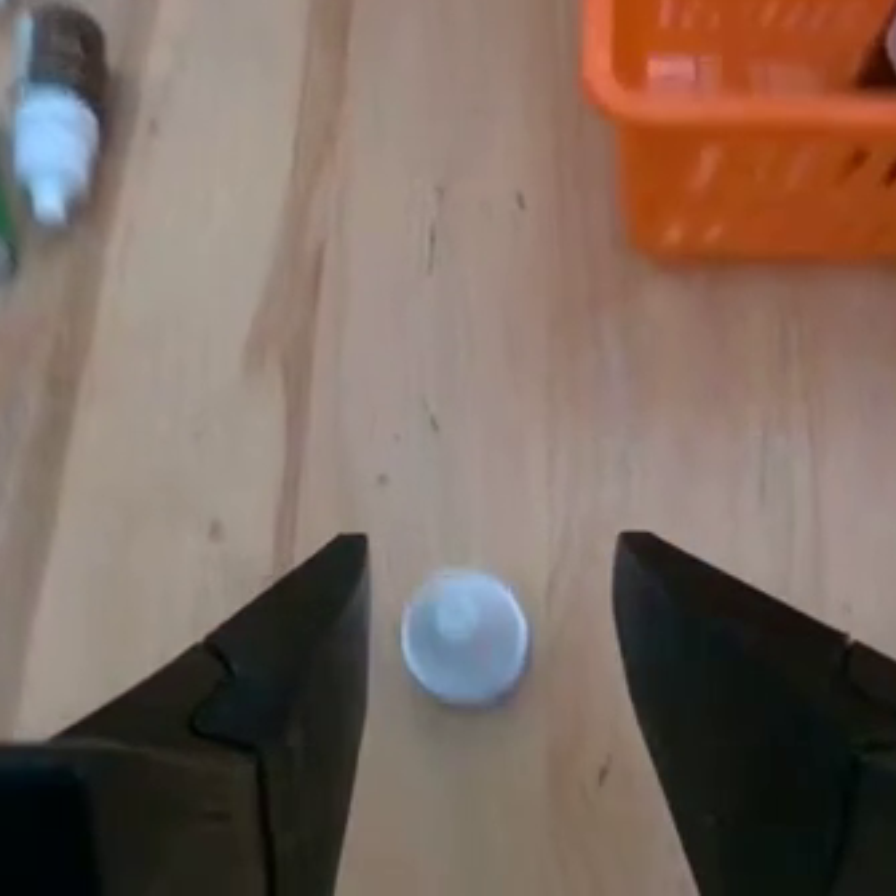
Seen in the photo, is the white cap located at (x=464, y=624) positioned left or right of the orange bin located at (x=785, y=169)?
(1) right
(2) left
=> 2
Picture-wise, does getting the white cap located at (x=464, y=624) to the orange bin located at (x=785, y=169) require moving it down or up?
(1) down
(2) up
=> 2
